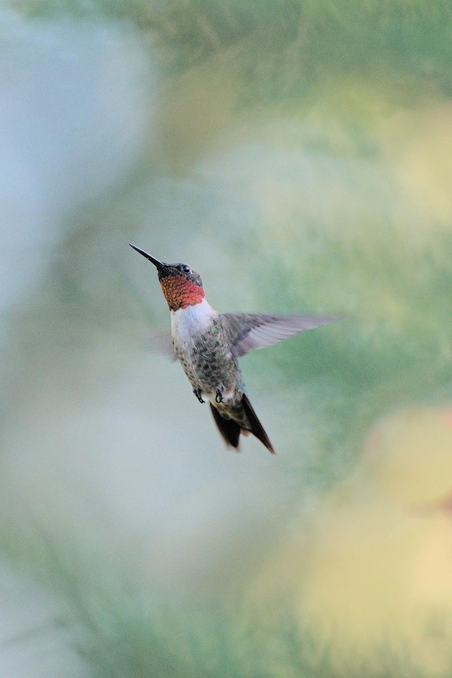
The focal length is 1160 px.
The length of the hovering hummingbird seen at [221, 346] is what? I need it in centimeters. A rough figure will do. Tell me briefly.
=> Taking its longest dimension, the hovering hummingbird seen at [221, 346] measures about 8 cm.
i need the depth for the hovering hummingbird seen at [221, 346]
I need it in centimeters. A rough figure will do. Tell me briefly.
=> From the viewpoint of this photo, the hovering hummingbird seen at [221, 346] is 40 cm away.
